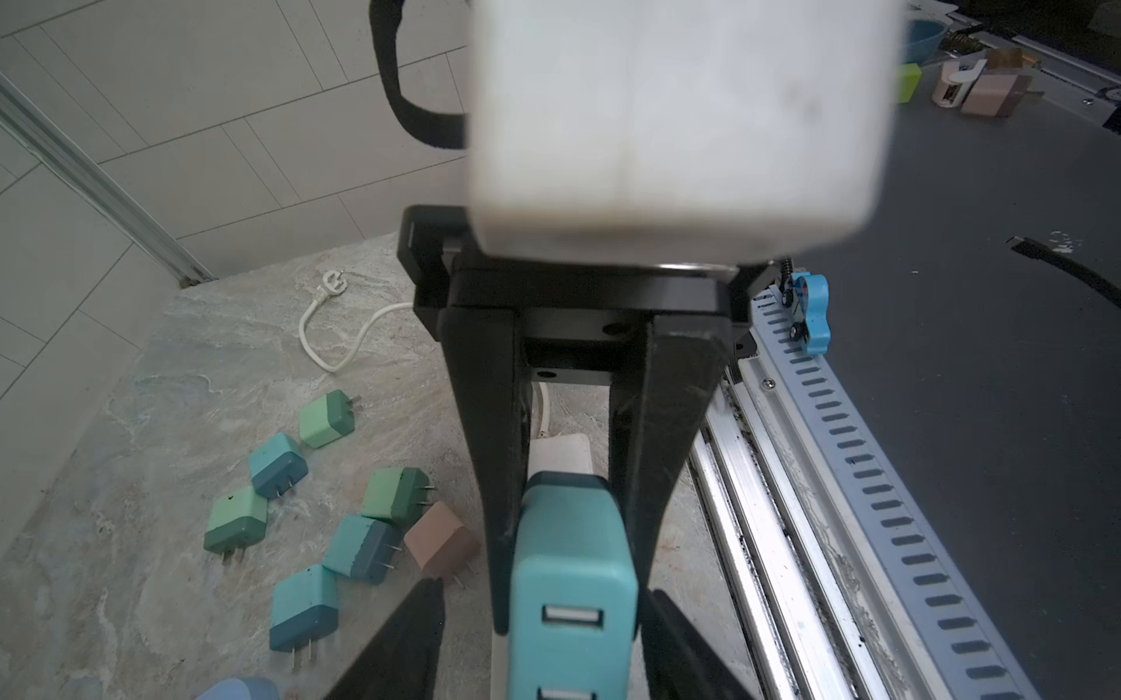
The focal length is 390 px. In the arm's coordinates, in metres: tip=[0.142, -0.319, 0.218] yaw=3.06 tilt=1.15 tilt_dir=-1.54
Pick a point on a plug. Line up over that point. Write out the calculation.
Plug: pixel (278, 468)
Going straight down, the gripper lands at: (537, 598)
Offset right in the image ≈ -0.297 m
Offset up in the image ≈ 0.150 m
Image right, in the arm's axes = (cos(yaw), sin(yaw)) = (cos(3.06), sin(3.06)) = (-0.997, 0.082)
Image up, in the arm's axes = (-sin(yaw), cos(yaw)) = (-0.082, -0.997)
Move = offset right × image right + offset up × image up = -0.297 × (-0.997, 0.082) + 0.150 × (-0.082, -0.997) = (0.284, -0.174) m
New position = tip + move = (0.142, -0.319) + (0.284, -0.174) = (0.426, -0.493) m
Distance to move = √(0.284² + (-0.174)²) = 0.333 m
Lined up before the move (within 0.02 m)? 0.333 ≥ 0.02, so no
